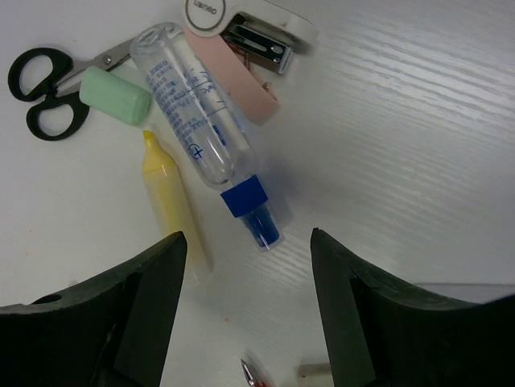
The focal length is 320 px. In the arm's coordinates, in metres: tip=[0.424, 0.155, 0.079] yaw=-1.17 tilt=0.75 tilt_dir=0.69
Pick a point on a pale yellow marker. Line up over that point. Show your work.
Pale yellow marker: pixel (162, 176)
Going straight down, the gripper lands at: (261, 224)
Error right in the image ≈ -0.065 m
Error up in the image ≈ 0.024 m
Image right, in the arm's axes = (cos(yaw), sin(yaw)) = (cos(-1.17), sin(-1.17)) = (0.390, -0.921)
Image up, in the arm's axes = (-sin(yaw), cos(yaw)) = (0.921, 0.390)
Move = error right × image right + error up × image up = -0.065 × (0.390, -0.921) + 0.024 × (0.921, 0.390) = (-0.003, 0.069) m
Target = tip + move = (0.424, 0.155) + (-0.003, 0.069) = (0.421, 0.224) m
Distance to move = √((-0.003)² + 0.069²) = 0.069 m
Lined up already (within 0.02 m)? 0.069 ≥ 0.02, so no
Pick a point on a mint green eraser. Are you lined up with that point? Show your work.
Mint green eraser: pixel (109, 94)
Going straight down, the gripper lands at: (261, 224)
Error right in the image ≈ -0.091 m
Error up in the image ≈ 0.072 m
Image right, in the arm's axes = (cos(yaw), sin(yaw)) = (cos(-1.17), sin(-1.17)) = (0.390, -0.921)
Image up, in the arm's axes = (-sin(yaw), cos(yaw)) = (0.921, 0.390)
Move = error right × image right + error up × image up = -0.091 × (0.390, -0.921) + 0.072 × (0.921, 0.390) = (0.031, 0.112) m
Target = tip + move = (0.424, 0.155) + (0.031, 0.112) = (0.455, 0.267) m
Distance to move = √(0.031² + 0.112²) = 0.116 m
Lined up (within 0.02 m)? 0.116 ≥ 0.02, so no
